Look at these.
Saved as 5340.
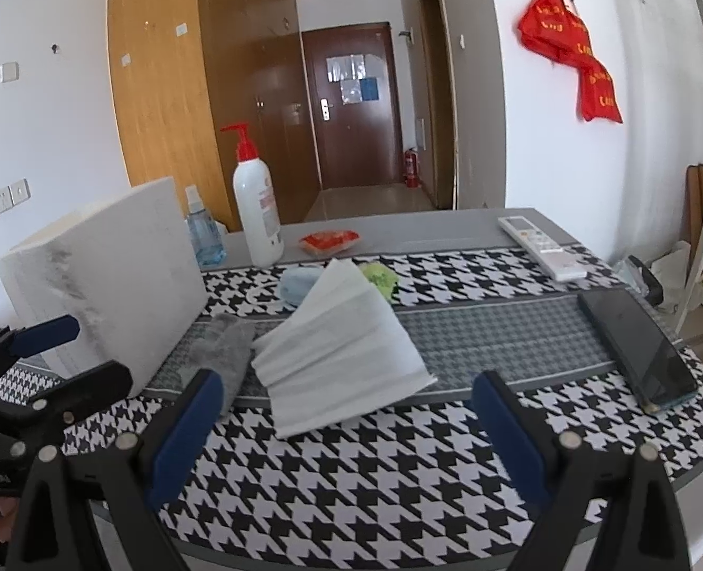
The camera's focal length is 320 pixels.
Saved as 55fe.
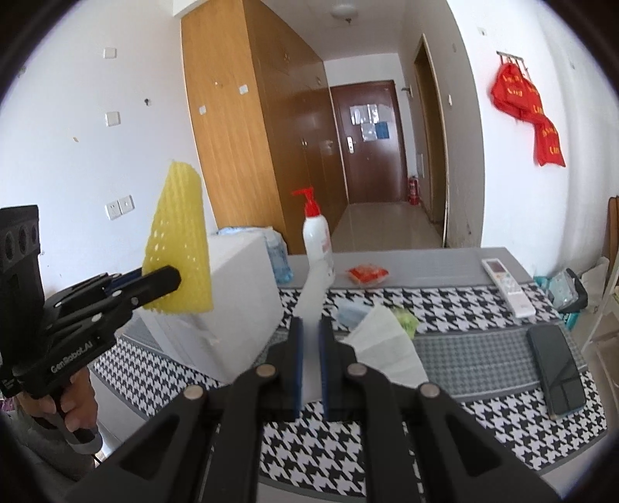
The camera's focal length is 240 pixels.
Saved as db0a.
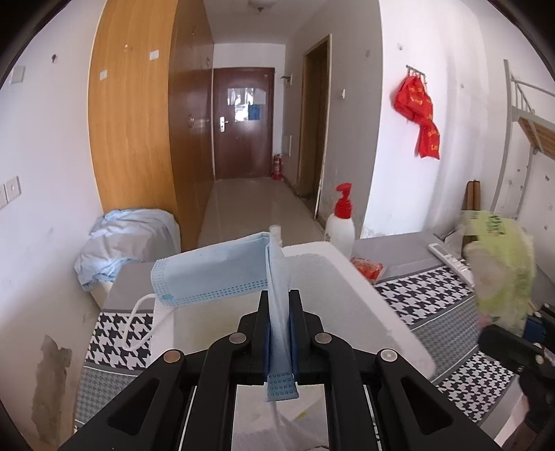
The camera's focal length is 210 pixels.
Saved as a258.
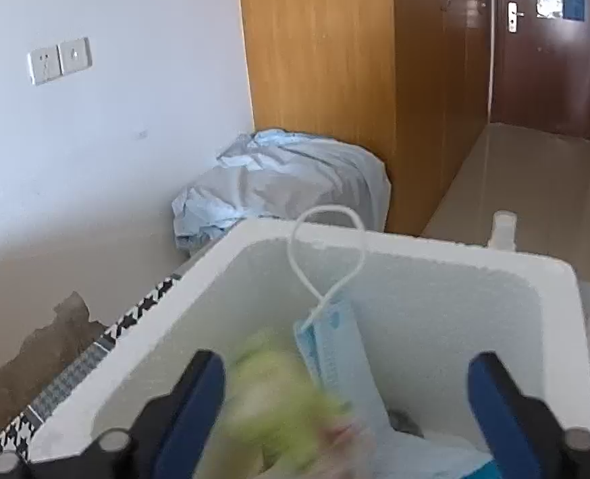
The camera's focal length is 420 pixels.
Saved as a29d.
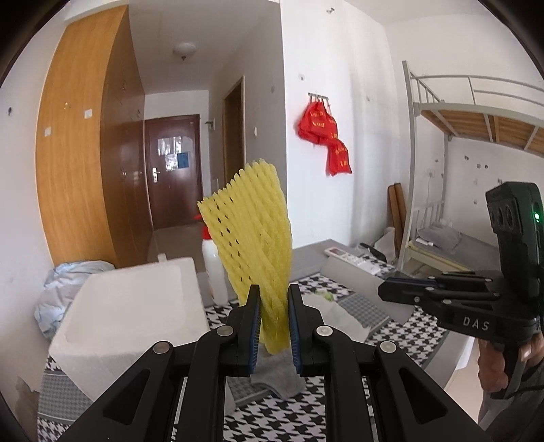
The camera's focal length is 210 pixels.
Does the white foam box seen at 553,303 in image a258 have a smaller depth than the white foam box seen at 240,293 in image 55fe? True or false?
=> True
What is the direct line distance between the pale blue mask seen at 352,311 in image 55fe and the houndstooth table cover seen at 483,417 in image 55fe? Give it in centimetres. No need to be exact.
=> Approximately 25 cm
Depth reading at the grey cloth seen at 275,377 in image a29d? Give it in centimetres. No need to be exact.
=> Approximately 24 cm
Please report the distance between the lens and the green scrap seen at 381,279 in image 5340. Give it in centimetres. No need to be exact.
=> Approximately 26 cm
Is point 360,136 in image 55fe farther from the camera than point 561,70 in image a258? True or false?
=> True
